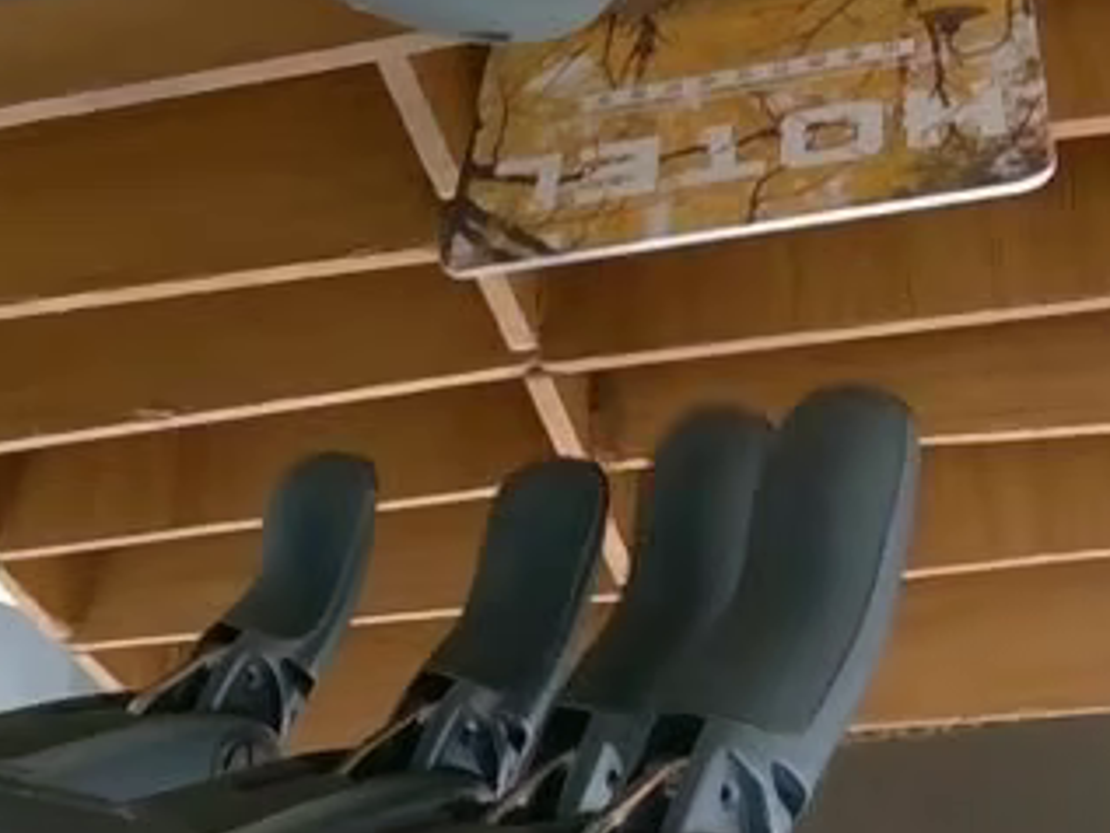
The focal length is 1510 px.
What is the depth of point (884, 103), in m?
0.127
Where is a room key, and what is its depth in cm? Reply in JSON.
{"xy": [761, 110], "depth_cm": 13.1}
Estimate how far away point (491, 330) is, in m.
0.191
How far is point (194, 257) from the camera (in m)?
0.184
